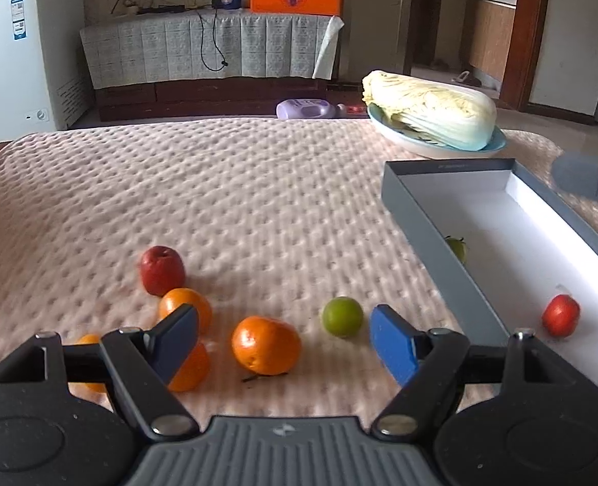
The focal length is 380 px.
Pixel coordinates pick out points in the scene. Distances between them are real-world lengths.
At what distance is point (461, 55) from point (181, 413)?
12.730 ft

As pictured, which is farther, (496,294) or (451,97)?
(451,97)

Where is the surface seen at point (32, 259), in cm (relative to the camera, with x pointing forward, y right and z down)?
(27.9, -23.6, 1.8)

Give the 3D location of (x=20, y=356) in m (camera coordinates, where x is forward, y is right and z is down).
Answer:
(0.075, -0.070, 0.030)

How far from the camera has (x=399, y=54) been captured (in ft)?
6.525

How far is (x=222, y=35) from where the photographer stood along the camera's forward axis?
4.883 feet

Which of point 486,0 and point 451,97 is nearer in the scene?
point 451,97

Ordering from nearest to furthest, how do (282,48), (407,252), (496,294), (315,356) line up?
1. (315,356)
2. (496,294)
3. (407,252)
4. (282,48)

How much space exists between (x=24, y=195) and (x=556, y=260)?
1.879ft

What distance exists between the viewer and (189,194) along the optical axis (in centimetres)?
37.0

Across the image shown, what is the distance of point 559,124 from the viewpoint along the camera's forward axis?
223.8 cm

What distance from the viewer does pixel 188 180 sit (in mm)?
391

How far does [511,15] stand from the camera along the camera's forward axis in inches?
88.22

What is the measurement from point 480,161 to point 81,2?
2106 millimetres

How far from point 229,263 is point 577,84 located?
10.273 feet

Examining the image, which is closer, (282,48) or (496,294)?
(496,294)

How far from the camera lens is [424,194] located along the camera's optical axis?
37.7 cm

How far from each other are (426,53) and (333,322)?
139.54 inches

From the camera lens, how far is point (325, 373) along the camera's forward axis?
22.3 cm

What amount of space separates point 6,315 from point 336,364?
25.0 cm

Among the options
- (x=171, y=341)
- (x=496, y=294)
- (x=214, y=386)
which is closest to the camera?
(x=171, y=341)

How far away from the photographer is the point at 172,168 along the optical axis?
1.339 feet

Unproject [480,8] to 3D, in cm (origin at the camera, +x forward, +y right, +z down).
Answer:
(262.1, 163.9, -203.7)
